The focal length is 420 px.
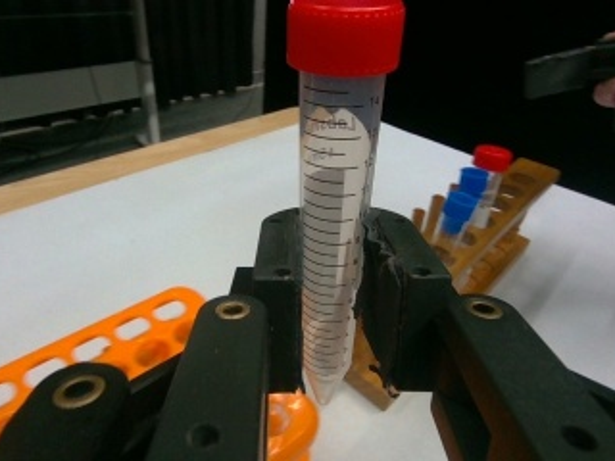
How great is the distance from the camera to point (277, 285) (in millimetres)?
75

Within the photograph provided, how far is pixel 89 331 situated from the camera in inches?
8.62

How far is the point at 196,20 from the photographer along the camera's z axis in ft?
7.417

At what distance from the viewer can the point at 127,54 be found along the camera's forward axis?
2007mm

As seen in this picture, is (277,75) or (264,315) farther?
(277,75)

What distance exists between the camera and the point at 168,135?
6.929 feet

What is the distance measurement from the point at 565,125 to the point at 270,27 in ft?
3.474

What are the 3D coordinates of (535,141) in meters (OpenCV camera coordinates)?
(0.514, -0.202, 0.955)

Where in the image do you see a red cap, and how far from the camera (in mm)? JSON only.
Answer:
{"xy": [344, 39], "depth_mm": 65}

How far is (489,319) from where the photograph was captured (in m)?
0.069

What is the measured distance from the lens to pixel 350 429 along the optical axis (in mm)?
240

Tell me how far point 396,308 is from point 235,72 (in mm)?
2771

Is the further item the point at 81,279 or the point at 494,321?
the point at 81,279

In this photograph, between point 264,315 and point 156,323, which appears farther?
point 156,323

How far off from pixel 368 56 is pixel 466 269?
20.2 centimetres

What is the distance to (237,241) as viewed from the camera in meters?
0.378

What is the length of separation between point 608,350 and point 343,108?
34.0 cm

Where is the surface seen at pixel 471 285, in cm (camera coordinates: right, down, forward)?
(13.0, 4.3, 33.4)
